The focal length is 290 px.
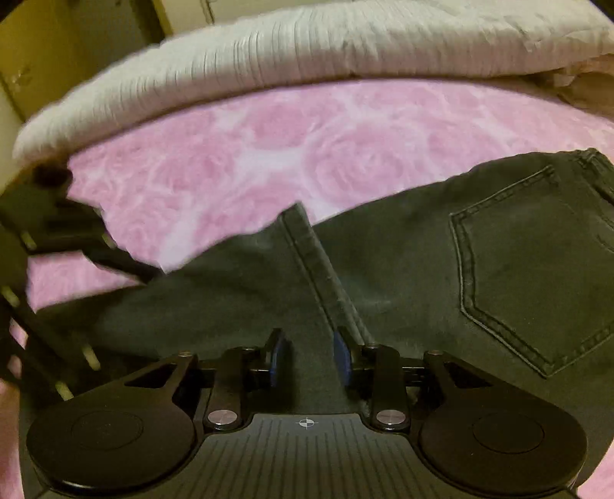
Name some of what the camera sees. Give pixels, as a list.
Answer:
- cream crinkled cover [307,50]
- back pocket [529,269]

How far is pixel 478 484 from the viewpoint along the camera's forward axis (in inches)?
1.29

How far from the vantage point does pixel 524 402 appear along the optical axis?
0.05 m
